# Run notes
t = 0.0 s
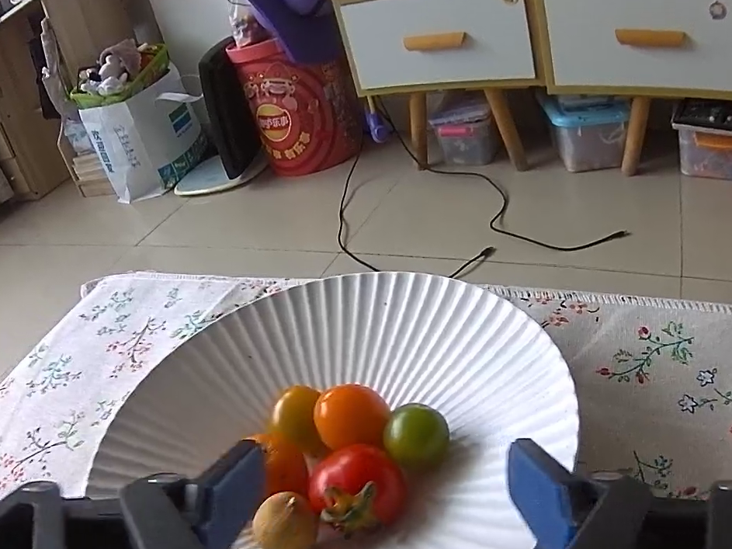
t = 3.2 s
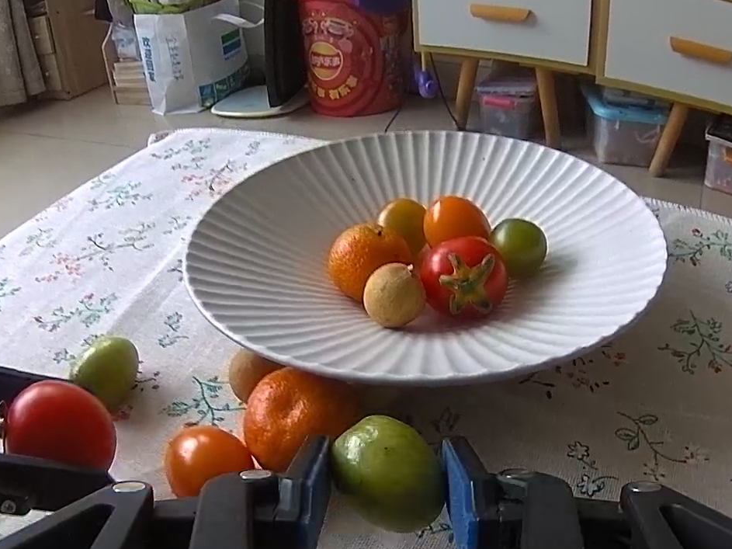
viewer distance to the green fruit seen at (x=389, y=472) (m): 0.128
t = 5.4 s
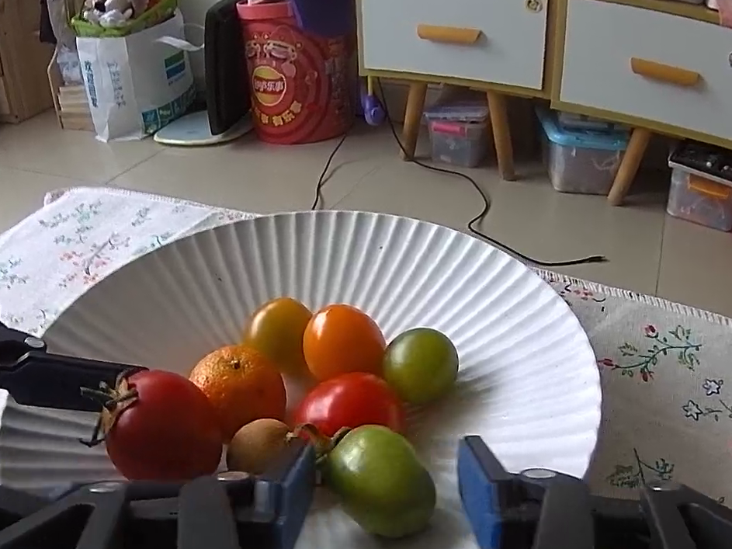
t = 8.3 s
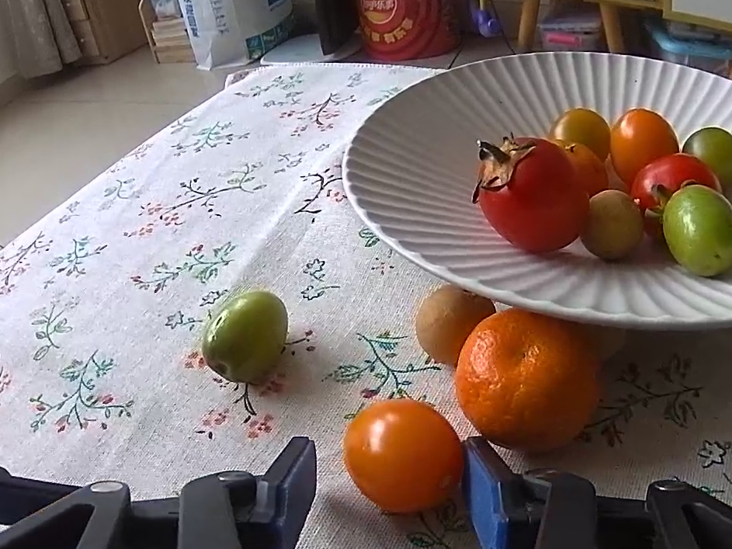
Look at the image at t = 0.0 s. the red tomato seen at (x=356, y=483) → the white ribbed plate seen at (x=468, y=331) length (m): 0.093
